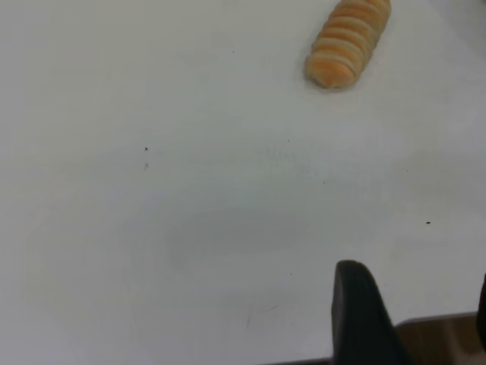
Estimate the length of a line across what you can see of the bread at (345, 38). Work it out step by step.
Real size ≈ 6.5 cm
Endpoints: (322, 26), (373, 53)
Size in the image = √((373 − 322)² + (53 − 26)²) = 58 px
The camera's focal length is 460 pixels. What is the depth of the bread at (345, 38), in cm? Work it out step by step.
Depth = focal length × real size ÷ size in the image = 460 × 6.5 ÷ 58 = 51.6 cm
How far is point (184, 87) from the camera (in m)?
0.539
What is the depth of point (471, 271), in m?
0.430
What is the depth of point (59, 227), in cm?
46.1
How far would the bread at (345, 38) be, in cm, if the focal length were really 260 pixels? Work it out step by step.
Depth = focal length × real size ÷ size in the image = 260 × 6.5 ÷ 58 = 29.1 cm
